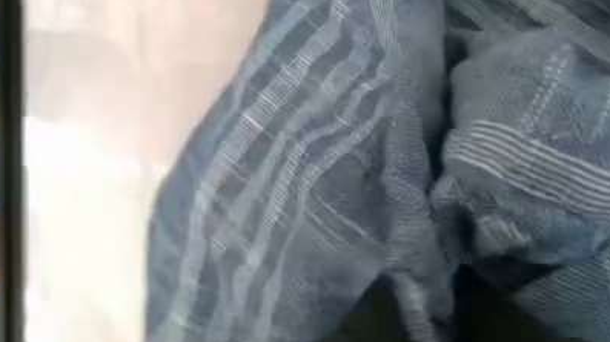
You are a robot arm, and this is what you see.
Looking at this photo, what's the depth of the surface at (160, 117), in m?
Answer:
0.256 m
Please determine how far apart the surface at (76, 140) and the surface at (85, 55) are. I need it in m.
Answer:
0.042 m
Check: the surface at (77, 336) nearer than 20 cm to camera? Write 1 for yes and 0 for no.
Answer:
0
